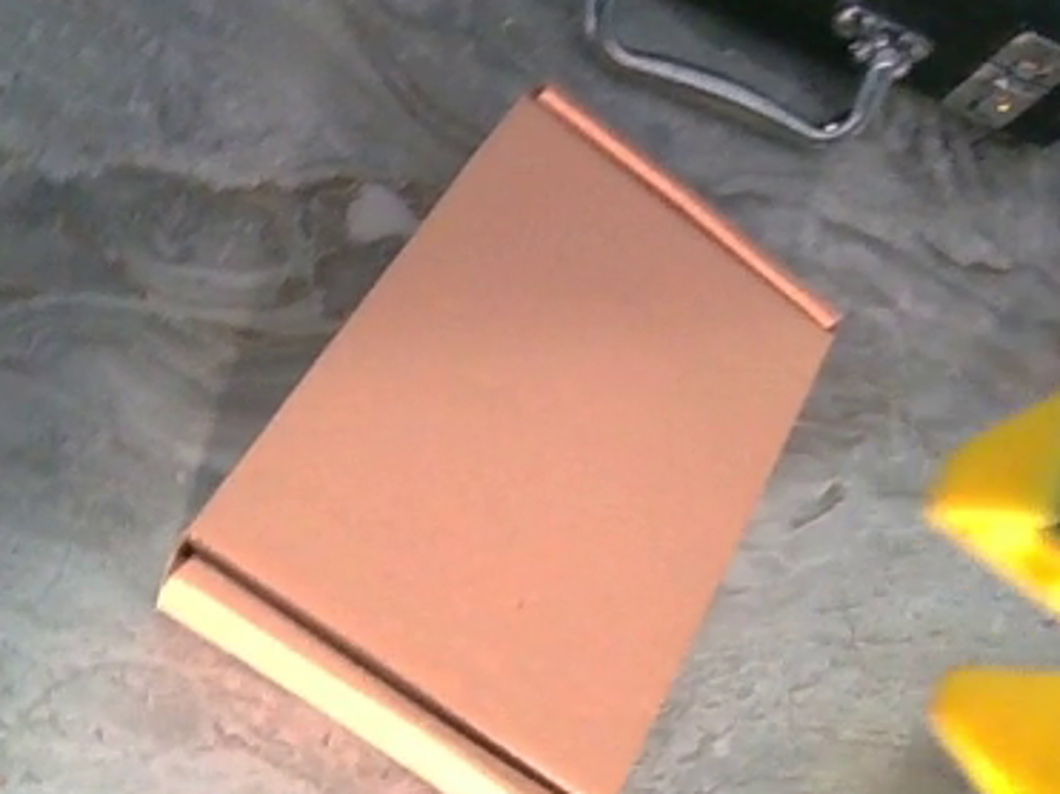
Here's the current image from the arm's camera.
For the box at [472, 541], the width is 10.1 cm.
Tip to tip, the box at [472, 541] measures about 15.4 cm.
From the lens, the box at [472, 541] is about 23.4 cm away.
